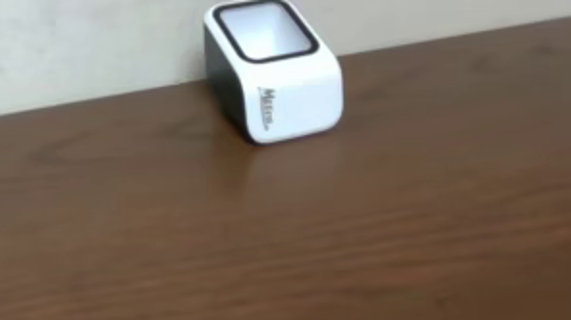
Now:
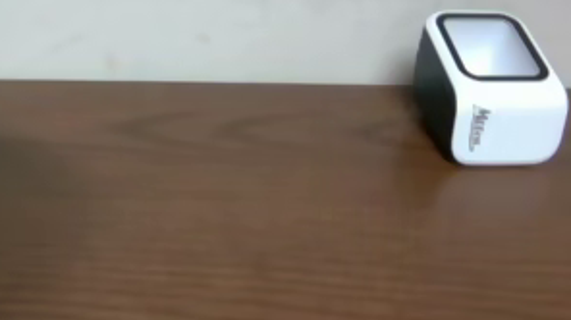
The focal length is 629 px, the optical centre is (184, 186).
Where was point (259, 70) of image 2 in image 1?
[63, 91]
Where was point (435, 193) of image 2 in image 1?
[244, 176]
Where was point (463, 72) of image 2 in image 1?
[244, 58]
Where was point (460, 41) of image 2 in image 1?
[237, 30]
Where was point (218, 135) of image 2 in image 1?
[28, 164]
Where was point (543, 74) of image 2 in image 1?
[314, 47]
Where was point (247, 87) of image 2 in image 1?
[55, 110]
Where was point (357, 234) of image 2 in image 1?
[170, 232]
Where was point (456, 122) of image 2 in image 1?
[246, 106]
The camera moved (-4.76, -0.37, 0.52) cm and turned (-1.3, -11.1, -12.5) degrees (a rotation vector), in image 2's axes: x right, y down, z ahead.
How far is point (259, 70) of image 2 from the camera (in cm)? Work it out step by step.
Match in image 1: (63, 91)
Lens distortion: small
Without the rotation = (63, 91) rotated by (1.3, 11.1, 12.5) degrees = (210, 67)
Shift in x = 210 - 259 = -49 px
Pixels from centre = 210 - 184 = 26 px
Depth = (focal length · move right - pixels from centre · move ahead) / shift = (629 · (-4.76) - 26 · 0.52) / (-49) = (-2994.04 - 13.52) / (-49) = -3007.56 / (-49) = 61.4 cm
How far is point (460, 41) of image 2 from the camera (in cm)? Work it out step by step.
Match in image 1: (237, 30)
Lens distortion: small
Without the rotation = (237, 30) rotated by (1.3, 11.1, 12.5) degrees = (399, 38)
Shift in x = 399 - 460 = -61 px
Pixels from centre = 399 - 184 = 215 px
Depth = (focal length · move right - pixels from centre · move ahead) / shift = (629 · (-4.76) - 215 · 0.52) / (-61) = (-2994.04 - 111.8) / (-61) = -3105.84 / (-61) = 50.9 cm
